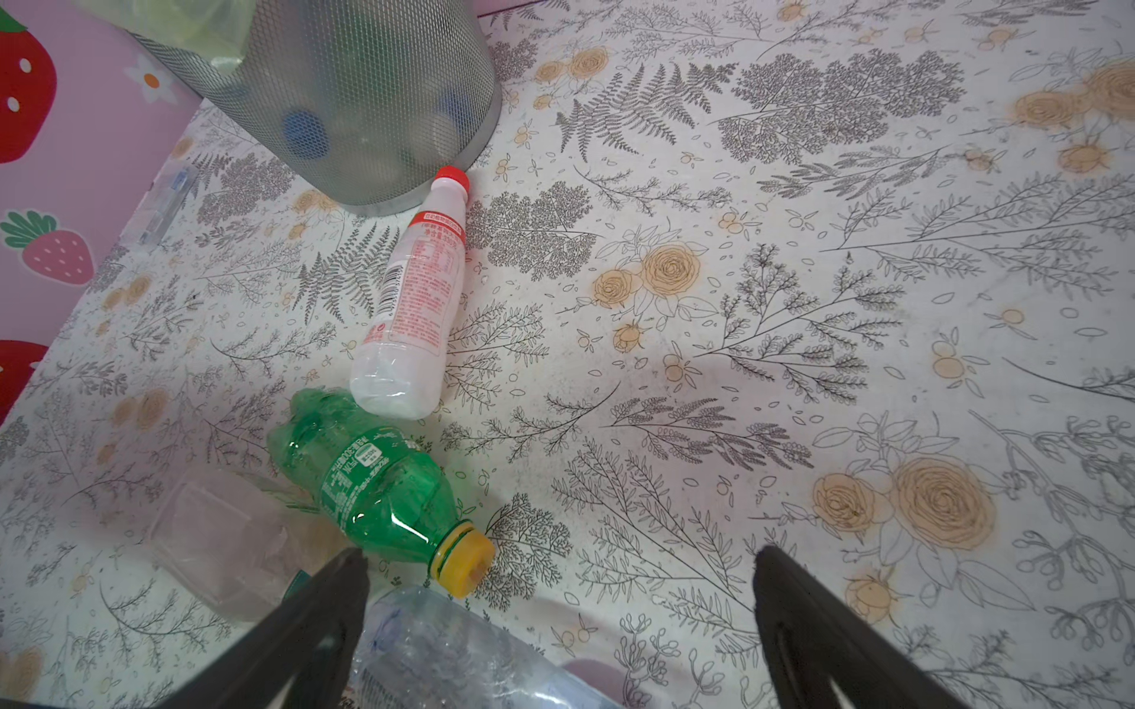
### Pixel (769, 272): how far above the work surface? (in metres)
0.000 metres

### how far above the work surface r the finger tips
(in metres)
0.144 metres

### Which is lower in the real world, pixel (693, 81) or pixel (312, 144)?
Pixel (693, 81)

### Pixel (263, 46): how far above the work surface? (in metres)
0.152 metres

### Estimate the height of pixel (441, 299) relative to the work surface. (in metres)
0.041 metres

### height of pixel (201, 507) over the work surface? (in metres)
0.058 metres

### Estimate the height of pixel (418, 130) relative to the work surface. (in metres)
0.055 metres

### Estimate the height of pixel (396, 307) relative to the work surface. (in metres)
0.059 metres

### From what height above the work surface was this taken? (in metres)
0.246 metres

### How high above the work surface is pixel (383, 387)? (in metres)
0.059 metres

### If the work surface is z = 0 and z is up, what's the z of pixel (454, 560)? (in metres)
0.042 metres

